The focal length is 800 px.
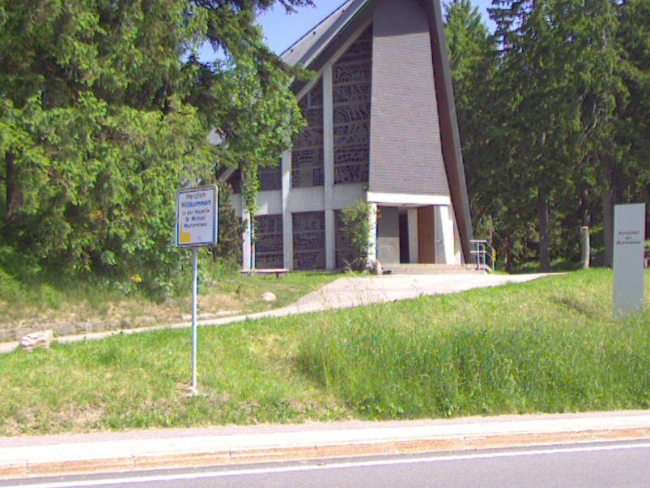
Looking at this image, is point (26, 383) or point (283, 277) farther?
point (283, 277)

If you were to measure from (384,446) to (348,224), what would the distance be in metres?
23.6

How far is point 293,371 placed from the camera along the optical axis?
479 inches

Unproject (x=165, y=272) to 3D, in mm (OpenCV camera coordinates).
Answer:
(-3702, 631, 18226)

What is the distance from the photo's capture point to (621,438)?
9.97m

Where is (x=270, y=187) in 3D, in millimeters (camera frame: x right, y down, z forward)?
(-2497, -2409, 36197)

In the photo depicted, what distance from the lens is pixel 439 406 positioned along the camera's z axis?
12.1 m

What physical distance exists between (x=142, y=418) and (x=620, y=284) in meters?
12.5

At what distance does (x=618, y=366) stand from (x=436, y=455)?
742 cm

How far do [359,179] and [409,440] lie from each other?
26154 mm

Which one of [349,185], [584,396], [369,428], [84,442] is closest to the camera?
[84,442]

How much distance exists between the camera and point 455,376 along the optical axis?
12.8m

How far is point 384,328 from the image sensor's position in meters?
12.6

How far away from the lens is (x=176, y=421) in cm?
996

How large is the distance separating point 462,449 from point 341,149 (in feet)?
89.3

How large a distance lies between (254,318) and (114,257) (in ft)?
17.0

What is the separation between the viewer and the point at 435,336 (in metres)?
12.7

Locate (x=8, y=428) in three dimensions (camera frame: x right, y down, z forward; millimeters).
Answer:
(-3687, 2048, 8935)

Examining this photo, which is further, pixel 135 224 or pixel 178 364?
pixel 135 224

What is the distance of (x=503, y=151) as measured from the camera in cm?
5060

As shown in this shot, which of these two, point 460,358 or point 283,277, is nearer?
point 460,358

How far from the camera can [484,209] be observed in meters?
56.5

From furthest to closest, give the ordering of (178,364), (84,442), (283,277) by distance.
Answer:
(283,277) → (178,364) → (84,442)
